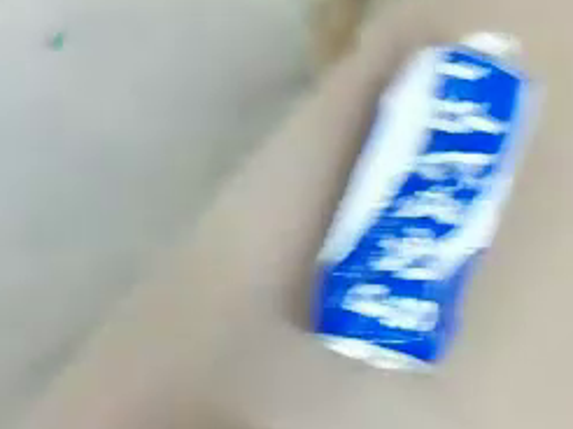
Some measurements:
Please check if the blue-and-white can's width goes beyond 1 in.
Yes
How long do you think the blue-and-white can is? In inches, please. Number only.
5.5
